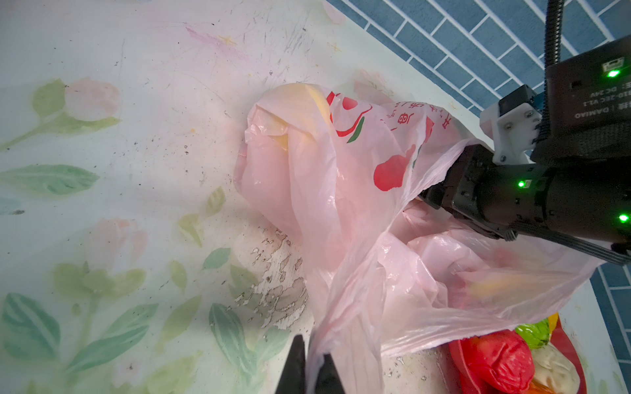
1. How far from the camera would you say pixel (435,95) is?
The distance between the lens and pixel (435,95) is 514 mm.
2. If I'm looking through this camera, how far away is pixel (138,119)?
Along the camera's viewing axis, pixel (138,119) is 219 mm out.
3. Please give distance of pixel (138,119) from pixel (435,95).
The estimated distance from pixel (435,95) to pixel (138,119) is 578 mm.
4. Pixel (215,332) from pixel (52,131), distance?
Pixel (215,332) and pixel (52,131) sit about 211 mm from each other.
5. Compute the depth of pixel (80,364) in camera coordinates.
Pixel (80,364) appears at a camera distance of 151 mm.
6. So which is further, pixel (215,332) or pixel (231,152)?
Of the two, pixel (215,332) and pixel (231,152), the farther is pixel (231,152).
